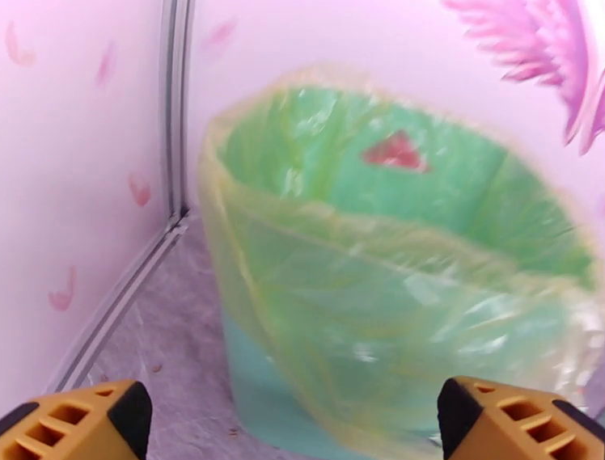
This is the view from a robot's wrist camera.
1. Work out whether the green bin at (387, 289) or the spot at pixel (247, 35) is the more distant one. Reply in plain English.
Comparing the green bin at (387, 289) with the spot at pixel (247, 35), the object at greater depth is the spot at pixel (247, 35).
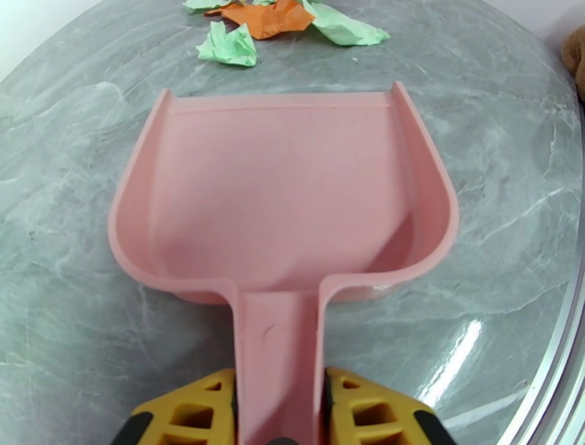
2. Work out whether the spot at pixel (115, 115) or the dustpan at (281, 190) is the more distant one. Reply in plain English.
Comparing the spot at pixel (115, 115) with the dustpan at (281, 190), the object at greater depth is the spot at pixel (115, 115).
